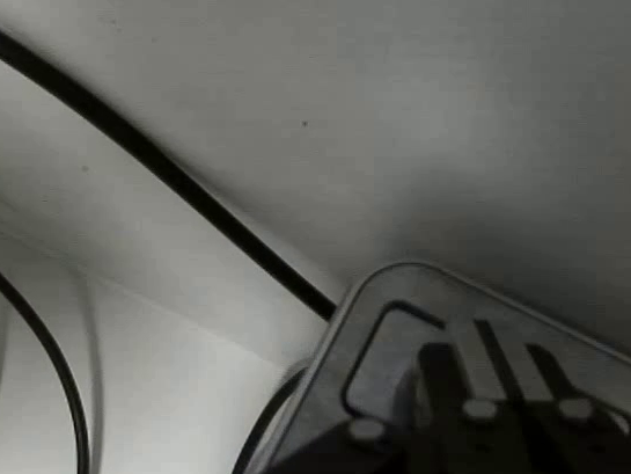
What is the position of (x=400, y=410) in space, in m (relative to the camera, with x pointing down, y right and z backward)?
(0.037, 0.018, -0.168)

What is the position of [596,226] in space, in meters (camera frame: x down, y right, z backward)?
(-0.002, 0.058, -0.162)

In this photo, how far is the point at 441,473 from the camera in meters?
0.11

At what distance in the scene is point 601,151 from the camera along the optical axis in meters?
0.14

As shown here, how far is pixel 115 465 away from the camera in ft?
1.53

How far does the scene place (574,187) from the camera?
0.15 metres

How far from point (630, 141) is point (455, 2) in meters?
0.04

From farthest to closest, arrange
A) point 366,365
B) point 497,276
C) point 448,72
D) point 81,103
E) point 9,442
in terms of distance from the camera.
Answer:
point 9,442 → point 81,103 → point 497,276 → point 366,365 → point 448,72

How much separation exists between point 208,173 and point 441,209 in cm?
8.4

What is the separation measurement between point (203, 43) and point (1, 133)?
17.4 centimetres

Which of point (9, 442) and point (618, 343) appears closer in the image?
point (618, 343)

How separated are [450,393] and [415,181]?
6.4cm

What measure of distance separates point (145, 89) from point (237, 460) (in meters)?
0.30

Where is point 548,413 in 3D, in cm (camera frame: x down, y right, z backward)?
(2.9, 3.8, -12.8)

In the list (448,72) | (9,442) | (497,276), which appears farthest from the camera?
(9,442)

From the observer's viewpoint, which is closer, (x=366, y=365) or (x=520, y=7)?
(x=520, y=7)

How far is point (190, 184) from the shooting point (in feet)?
0.83

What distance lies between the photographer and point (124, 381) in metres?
0.48

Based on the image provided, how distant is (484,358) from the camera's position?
0.497 feet

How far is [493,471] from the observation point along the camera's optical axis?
0.10 m

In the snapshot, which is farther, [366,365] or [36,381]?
[36,381]

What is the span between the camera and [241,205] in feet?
0.84

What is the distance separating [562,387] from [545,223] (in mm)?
44
